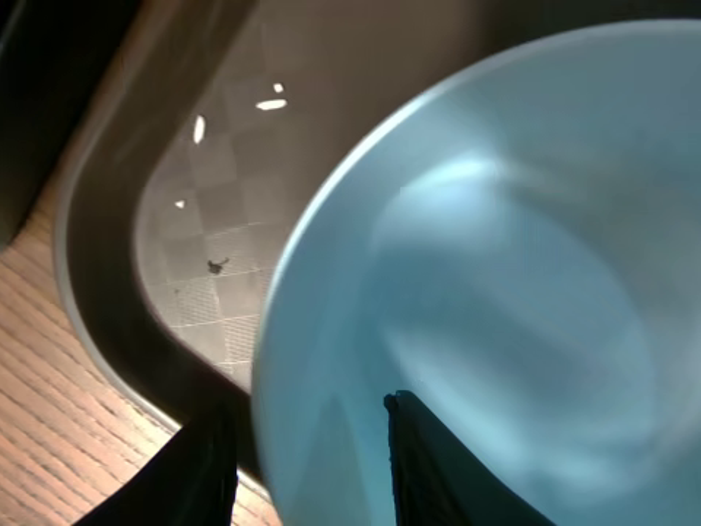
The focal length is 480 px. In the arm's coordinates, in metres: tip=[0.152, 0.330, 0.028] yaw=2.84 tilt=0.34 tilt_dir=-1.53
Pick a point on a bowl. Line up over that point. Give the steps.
Bowl: pixel (511, 278)
Spot straight below the gripper: (317, 377)
Gap right in the image ≈ 0.048 m
Gap up in the image ≈ 0.028 m
Image right, in the arm's axes = (cos(yaw), sin(yaw)) = (cos(2.84), sin(2.84)) = (-0.955, 0.297)
Image up, in the arm's axes = (-sin(yaw), cos(yaw)) = (-0.297, -0.955)
Move = gap right × image right + gap up × image up = 0.048 × (-0.955, 0.297) + 0.028 × (-0.297, -0.955) = (-0.054, -0.012) m
Target = tip + move = (0.152, 0.330) + (-0.054, -0.012) = (0.098, 0.318) m
Distance to move = √((-0.054)² + (-0.012)²) = 0.055 m
Lined up to begin with (within 0.02 m)? 0.055 ≥ 0.02, so no
